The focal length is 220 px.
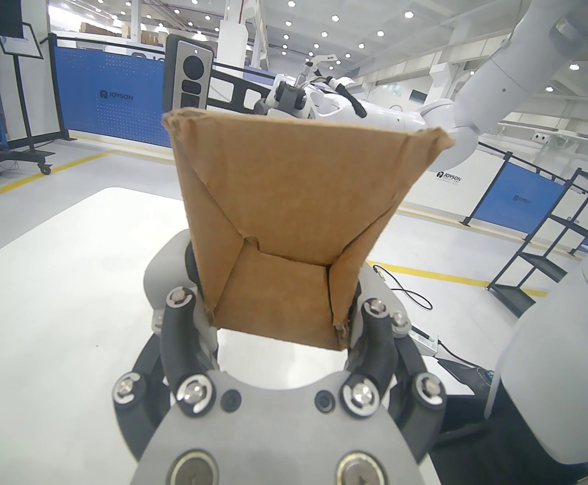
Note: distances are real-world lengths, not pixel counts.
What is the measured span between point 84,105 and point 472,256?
473.0cm

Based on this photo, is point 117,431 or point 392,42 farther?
point 392,42

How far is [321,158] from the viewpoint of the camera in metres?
0.068

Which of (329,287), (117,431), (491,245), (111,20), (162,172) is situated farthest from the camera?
(111,20)

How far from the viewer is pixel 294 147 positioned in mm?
67

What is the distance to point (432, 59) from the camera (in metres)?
4.105

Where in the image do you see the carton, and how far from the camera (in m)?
(285, 197), 0.077 m

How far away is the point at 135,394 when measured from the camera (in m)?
0.068

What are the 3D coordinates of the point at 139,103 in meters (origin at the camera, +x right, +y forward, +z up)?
(-1.621, 2.416, 1.646)

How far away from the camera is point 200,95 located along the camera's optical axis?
19.7cm

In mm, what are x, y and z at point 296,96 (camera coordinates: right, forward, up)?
(12, 160, 112)

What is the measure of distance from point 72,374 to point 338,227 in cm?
29.0

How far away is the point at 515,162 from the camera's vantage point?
2850 millimetres

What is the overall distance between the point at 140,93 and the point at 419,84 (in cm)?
529.5

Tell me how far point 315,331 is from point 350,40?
6.993 metres

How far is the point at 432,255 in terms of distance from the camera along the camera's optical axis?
2.116 m

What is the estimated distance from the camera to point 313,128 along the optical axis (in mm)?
64

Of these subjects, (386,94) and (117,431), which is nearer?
(117,431)
